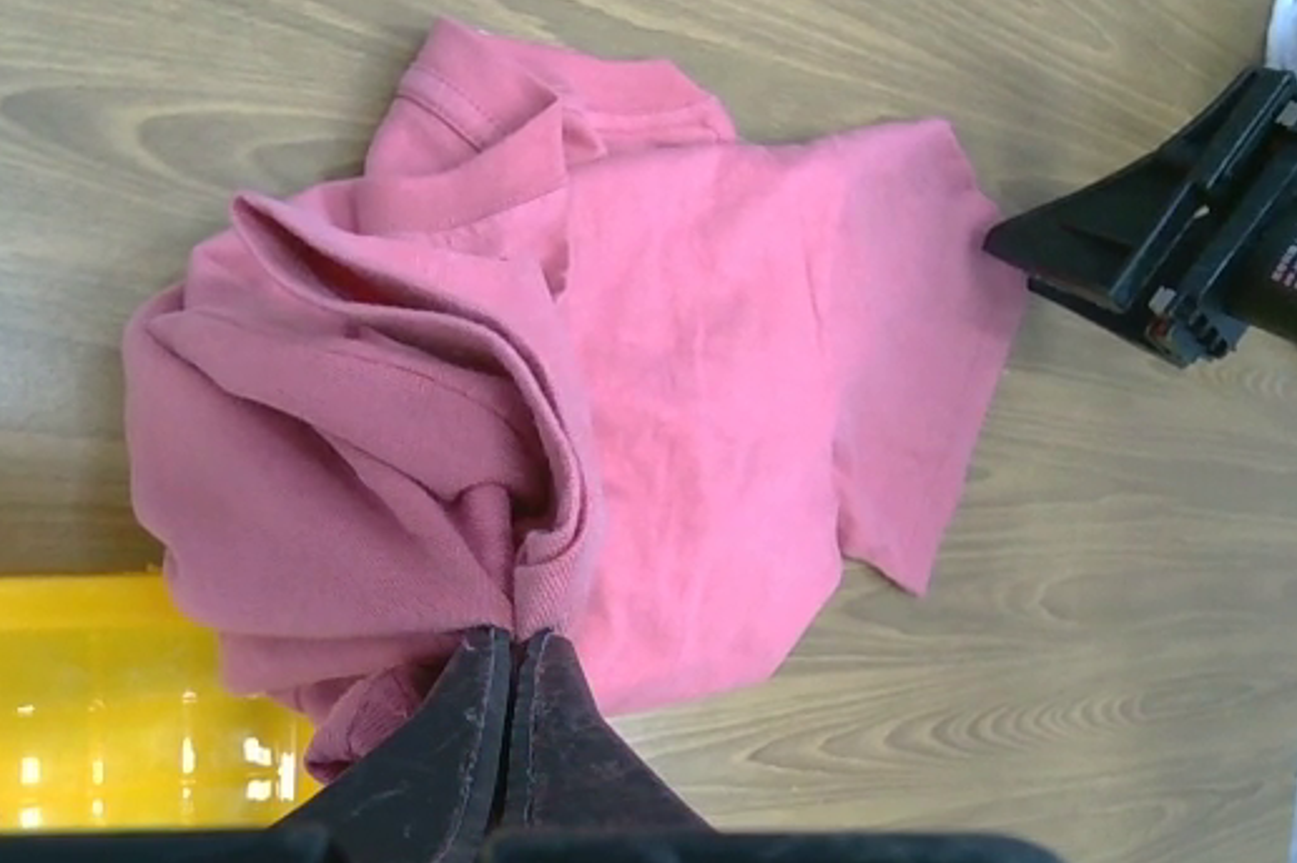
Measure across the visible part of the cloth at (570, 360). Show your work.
Real size ~ 23.5 cm
Edge pixels: (505, 42), (642, 705)
Apparent size = sqrt((642 - 505)**2 + (705 - 42)**2) = 677 px
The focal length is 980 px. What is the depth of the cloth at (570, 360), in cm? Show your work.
Distance = focal length * real size / apparent size = 980 * 23.5 / 677 = 34.0 cm
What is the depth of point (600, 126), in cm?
35.1
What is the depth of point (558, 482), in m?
0.149
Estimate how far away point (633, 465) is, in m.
0.346
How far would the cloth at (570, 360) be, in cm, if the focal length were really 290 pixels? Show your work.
Distance = focal length * real size / apparent size = 290 * 23.5 / 677 = 10.1 cm
